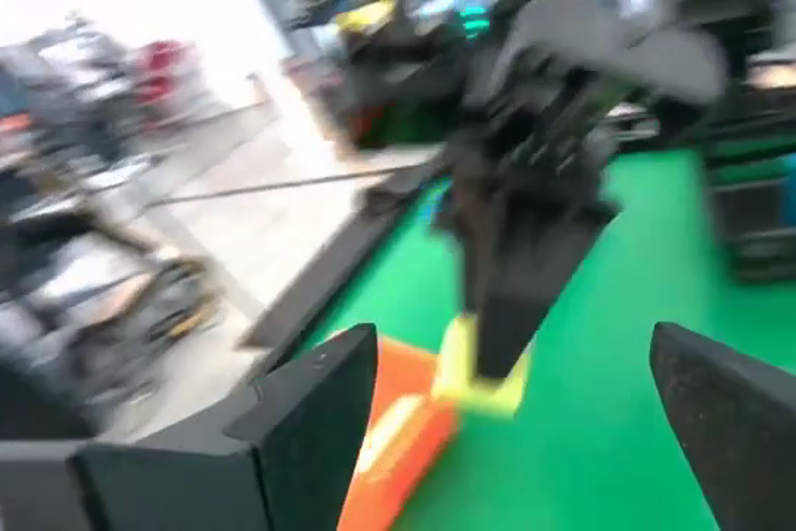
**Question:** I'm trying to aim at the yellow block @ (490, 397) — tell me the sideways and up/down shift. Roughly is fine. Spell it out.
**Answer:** Zero centimetres to the left; five centimetres down.

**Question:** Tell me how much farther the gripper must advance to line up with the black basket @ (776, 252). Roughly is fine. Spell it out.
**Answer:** Nineteen centimetres.

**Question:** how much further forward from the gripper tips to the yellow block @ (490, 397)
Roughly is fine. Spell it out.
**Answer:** Six centimetres.

